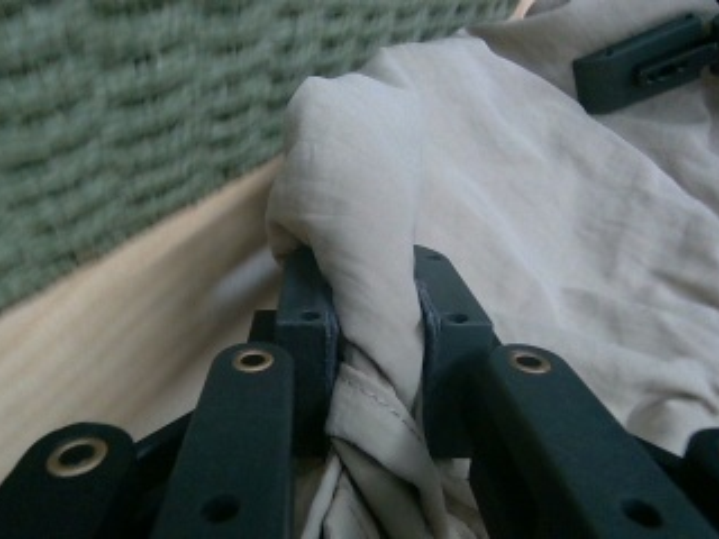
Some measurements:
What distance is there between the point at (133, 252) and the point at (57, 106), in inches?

Approximately 2.2 inches

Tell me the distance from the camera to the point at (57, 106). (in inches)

Approximately 3.8 inches

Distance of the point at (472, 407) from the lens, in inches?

Approximately 3.0 inches

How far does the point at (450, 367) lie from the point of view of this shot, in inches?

Approximately 3.1 inches

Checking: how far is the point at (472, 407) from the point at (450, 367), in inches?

Approximately 0.3 inches

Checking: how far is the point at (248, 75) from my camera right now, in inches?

Approximately 5.5 inches

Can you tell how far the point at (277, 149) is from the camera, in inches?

Approximately 7.0 inches

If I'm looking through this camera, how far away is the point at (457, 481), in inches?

Approximately 3.4 inches

